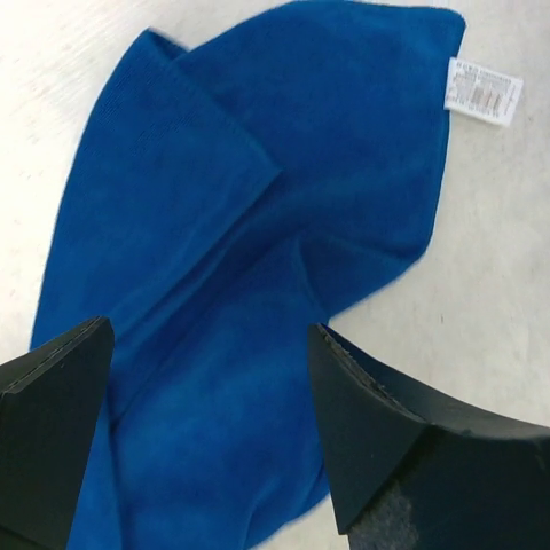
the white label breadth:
2.5 cm
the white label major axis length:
3.9 cm
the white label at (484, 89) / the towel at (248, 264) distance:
15.4 cm
